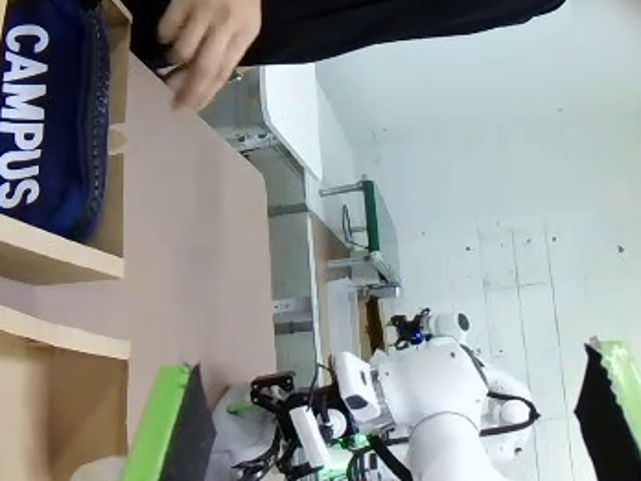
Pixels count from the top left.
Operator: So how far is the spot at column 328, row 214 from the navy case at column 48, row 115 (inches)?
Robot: It's about 74.4 inches.
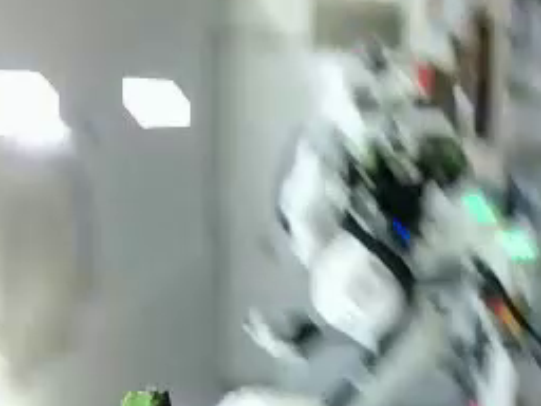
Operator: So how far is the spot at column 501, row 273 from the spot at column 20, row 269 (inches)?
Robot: It's about 71.4 inches.
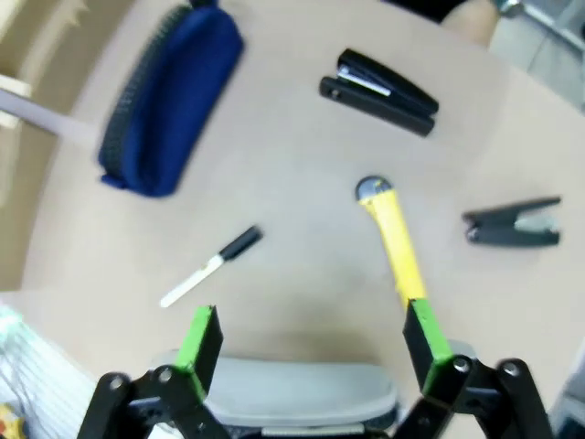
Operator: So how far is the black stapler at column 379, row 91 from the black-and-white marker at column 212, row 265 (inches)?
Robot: It's about 9.7 inches.
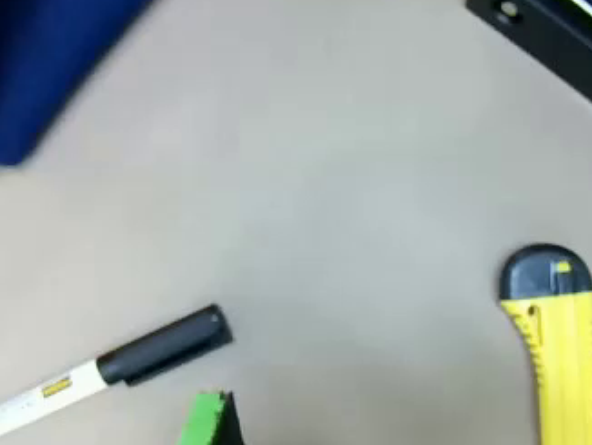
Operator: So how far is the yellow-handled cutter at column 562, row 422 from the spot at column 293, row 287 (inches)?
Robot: It's about 4.5 inches.
